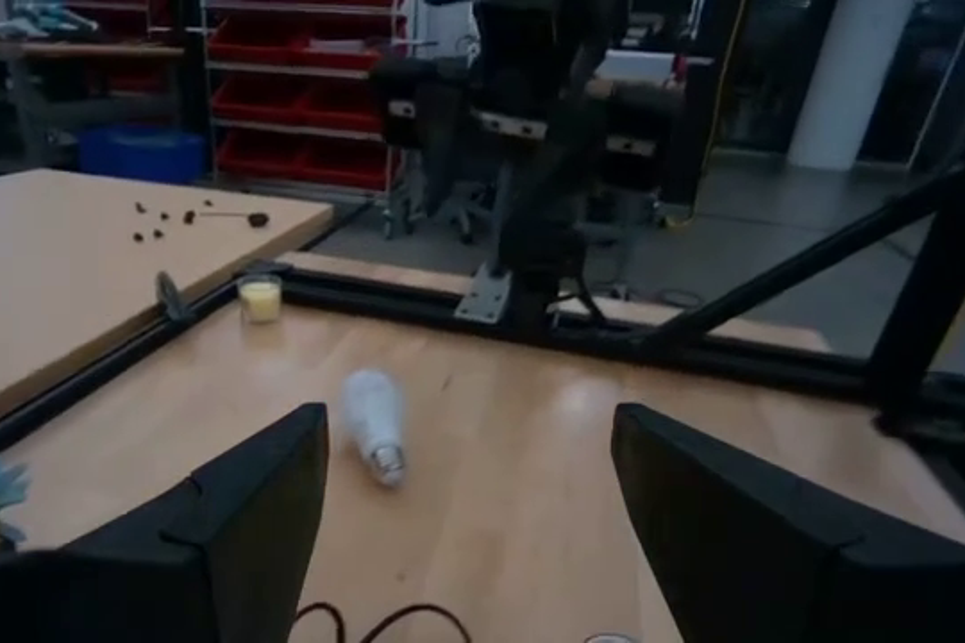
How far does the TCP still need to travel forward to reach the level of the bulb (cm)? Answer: 30.9 centimeters.
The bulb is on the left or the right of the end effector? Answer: Left.
